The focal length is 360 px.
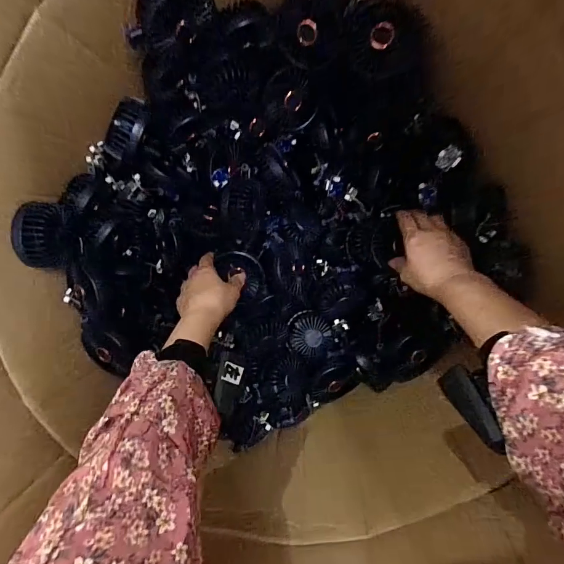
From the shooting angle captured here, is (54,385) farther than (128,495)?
Yes

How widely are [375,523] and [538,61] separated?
20.00 inches

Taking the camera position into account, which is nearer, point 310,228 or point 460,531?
point 460,531

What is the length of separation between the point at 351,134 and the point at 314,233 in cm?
16.6

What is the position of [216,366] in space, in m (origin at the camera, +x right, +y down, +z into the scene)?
(-0.069, 0.089, 0.379)

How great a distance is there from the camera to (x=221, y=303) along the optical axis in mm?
433

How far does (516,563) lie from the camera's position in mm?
302

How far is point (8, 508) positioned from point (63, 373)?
0.185 metres

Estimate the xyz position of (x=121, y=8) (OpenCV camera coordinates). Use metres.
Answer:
(-0.179, -0.305, 0.401)

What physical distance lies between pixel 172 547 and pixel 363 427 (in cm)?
38.1

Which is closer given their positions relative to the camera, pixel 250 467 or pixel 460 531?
pixel 460 531

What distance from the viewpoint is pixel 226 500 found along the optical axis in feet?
1.563

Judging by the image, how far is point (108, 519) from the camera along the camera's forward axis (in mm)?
219

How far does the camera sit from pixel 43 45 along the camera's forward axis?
390 mm

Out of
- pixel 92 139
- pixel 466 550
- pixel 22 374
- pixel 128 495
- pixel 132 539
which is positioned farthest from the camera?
pixel 92 139

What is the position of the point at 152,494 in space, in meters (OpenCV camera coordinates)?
(-0.088, 0.144, 0.243)

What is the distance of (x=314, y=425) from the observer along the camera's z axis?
59.2 cm

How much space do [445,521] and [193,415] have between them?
0.885ft

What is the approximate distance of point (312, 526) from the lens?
1.415 feet

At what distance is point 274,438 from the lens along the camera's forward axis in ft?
1.949

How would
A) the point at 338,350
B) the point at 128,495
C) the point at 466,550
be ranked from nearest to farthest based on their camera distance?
1. the point at 128,495
2. the point at 466,550
3. the point at 338,350

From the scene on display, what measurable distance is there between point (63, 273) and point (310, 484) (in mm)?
459

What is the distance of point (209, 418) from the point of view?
32.3 cm
